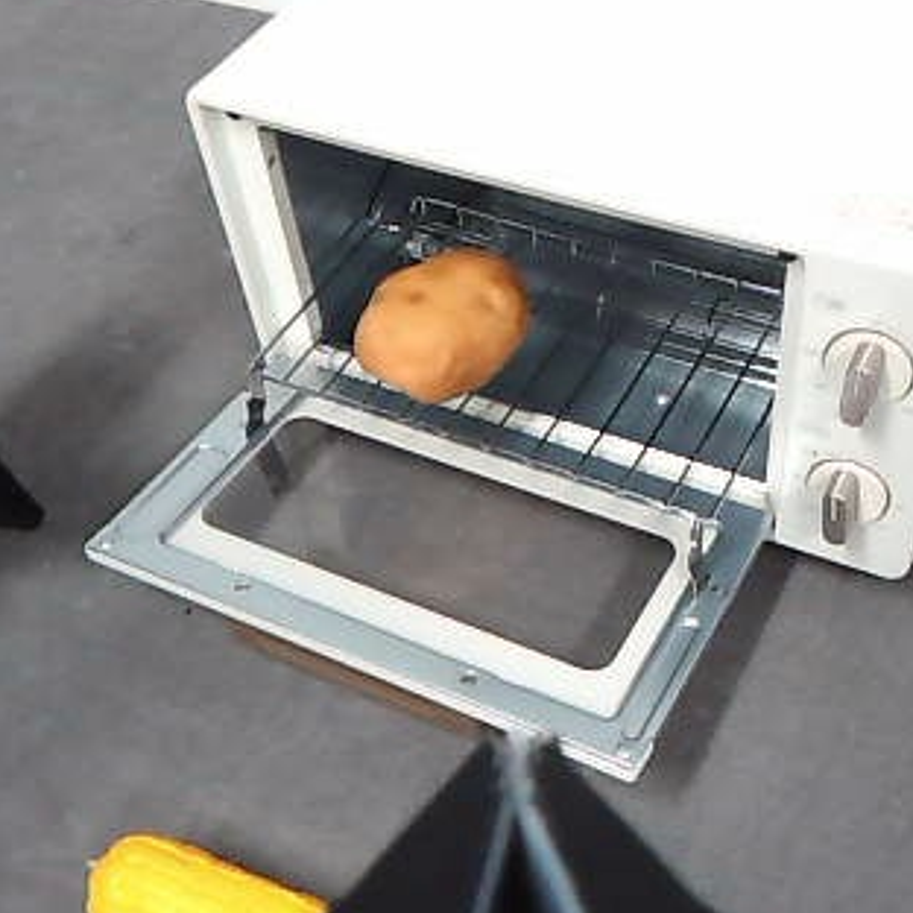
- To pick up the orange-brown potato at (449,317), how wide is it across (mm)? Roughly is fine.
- My estimate is 84 mm.
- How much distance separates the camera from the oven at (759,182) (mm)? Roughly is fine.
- Approximately 530 mm.
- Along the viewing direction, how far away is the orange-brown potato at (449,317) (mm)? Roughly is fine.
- I'd estimate 592 mm.
